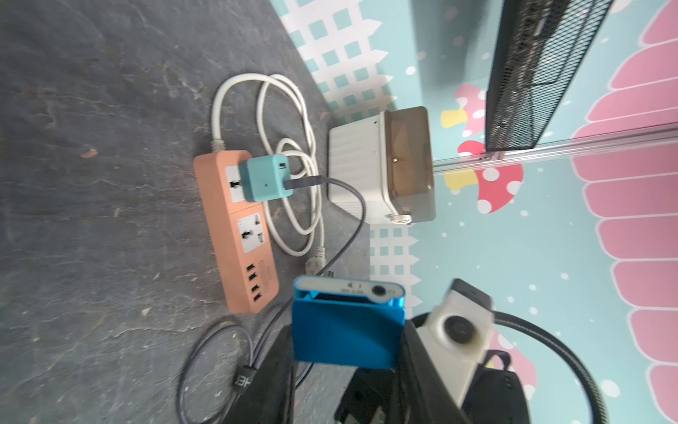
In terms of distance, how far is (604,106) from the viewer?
600 mm

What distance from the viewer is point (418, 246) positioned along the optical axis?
2.579 feet

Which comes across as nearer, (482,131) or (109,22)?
(109,22)

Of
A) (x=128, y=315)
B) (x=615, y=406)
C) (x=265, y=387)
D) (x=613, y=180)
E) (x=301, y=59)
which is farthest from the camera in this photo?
(x=613, y=180)

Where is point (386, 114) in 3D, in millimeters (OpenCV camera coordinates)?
(90, -174, 482)

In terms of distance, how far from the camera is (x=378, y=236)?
851 millimetres

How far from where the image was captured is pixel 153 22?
0.670 ft

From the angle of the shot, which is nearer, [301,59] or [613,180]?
[301,59]

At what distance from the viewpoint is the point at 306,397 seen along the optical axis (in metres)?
0.369

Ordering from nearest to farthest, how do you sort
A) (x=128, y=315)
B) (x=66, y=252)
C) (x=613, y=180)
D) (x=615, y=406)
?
(x=66, y=252) < (x=128, y=315) < (x=615, y=406) < (x=613, y=180)

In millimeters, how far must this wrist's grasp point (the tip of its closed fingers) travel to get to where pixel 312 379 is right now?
366

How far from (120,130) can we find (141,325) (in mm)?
137

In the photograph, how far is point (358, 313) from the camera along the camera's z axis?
3.14 inches

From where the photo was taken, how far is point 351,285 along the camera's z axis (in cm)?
8.4

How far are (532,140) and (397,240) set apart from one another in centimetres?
47.1

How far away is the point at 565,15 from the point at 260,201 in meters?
0.389

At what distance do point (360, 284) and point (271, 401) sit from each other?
0.132 feet

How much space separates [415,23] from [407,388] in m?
0.544

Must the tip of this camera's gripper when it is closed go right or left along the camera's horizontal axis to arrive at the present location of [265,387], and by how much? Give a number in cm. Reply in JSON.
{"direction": "left", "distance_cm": 2.2}

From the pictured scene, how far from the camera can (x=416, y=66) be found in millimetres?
524

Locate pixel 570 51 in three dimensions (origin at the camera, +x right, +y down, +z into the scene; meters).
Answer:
(0.283, -0.179, 0.292)

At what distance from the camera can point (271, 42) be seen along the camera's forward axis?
36.9cm

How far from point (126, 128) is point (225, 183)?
0.255 feet

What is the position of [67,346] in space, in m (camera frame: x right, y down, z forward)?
(-0.163, 0.078, 0.141)

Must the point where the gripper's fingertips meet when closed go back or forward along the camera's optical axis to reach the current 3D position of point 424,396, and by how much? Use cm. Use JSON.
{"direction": "back", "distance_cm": 3.4}

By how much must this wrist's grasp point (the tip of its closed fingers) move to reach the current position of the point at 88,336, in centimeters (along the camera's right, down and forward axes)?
(-16.0, 2.7, 5.4)
